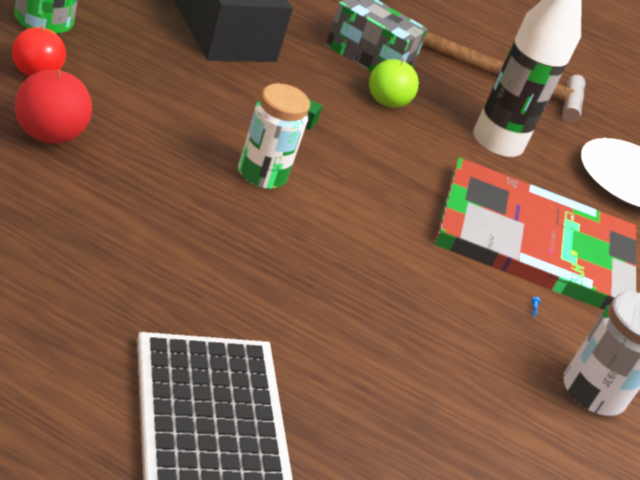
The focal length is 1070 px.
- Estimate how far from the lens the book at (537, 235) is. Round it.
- about 1.3 metres
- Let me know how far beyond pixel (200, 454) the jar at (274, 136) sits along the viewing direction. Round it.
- about 0.3 metres
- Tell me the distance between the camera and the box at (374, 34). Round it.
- about 1.5 metres
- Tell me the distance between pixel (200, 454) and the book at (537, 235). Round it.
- about 0.6 metres
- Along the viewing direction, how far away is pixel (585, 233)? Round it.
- about 1.4 metres
